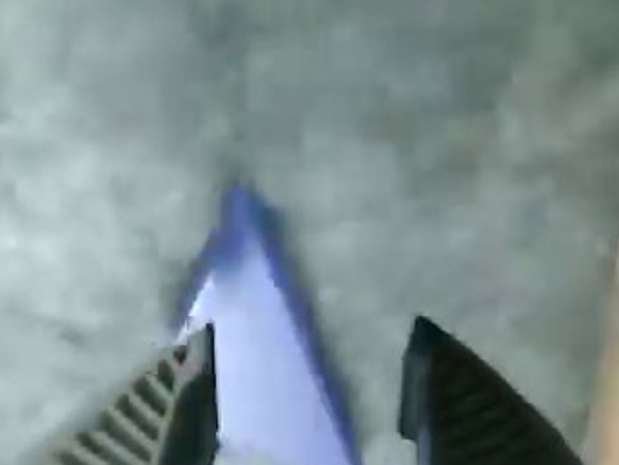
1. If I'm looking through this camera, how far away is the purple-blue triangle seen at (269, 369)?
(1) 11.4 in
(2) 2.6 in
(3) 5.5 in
(3)
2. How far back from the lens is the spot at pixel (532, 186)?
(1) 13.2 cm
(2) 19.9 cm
(1)
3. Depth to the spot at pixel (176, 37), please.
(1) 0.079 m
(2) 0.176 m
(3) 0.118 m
(3)
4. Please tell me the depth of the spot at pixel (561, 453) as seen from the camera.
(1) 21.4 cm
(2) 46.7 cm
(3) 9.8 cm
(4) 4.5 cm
(3)
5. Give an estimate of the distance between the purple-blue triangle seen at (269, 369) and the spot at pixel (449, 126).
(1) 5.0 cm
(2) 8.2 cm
(1)
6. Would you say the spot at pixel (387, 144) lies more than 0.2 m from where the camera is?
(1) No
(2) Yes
(1)
